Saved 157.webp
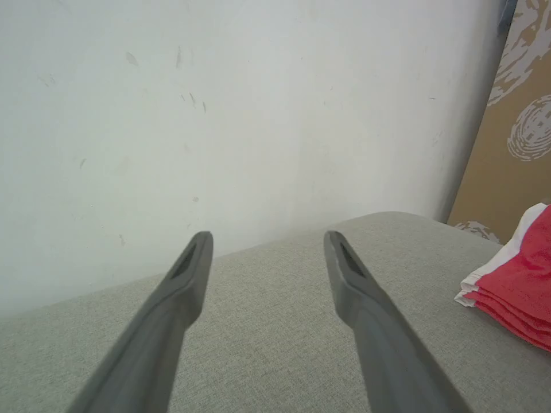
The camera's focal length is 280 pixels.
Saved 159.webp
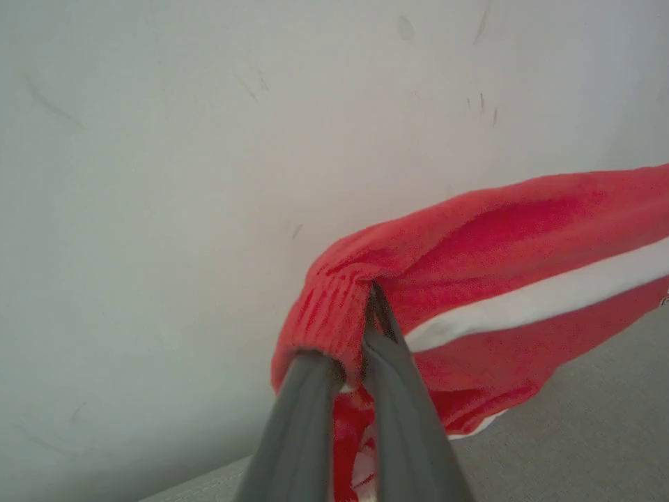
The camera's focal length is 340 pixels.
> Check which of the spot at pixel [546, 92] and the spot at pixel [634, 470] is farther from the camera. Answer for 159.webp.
The spot at pixel [546, 92]
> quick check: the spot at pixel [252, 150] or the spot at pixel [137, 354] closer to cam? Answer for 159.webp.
The spot at pixel [252, 150]
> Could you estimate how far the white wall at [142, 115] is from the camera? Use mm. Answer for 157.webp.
Approx. 426 mm
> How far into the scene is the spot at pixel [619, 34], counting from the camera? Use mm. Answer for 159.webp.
Approx. 308 mm
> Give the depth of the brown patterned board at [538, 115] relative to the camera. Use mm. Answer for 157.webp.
Approx. 701 mm
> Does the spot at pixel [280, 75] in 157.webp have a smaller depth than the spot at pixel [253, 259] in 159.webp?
No
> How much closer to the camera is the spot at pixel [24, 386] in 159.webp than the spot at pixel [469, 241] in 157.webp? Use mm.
189 mm
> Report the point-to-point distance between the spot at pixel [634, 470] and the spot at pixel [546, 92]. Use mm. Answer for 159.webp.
Approx. 327 mm
